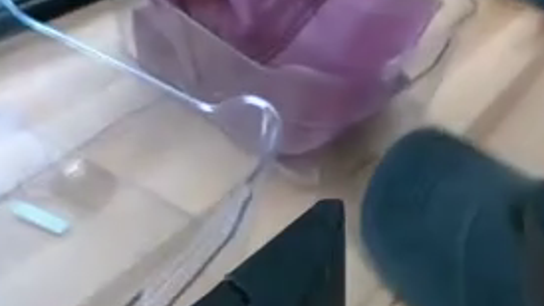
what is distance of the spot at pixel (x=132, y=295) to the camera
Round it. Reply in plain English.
About 38 centimetres from the camera.
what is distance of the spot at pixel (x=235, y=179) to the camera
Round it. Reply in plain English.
About 44 centimetres from the camera.
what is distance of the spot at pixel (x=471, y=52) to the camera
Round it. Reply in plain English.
About 58 centimetres from the camera.
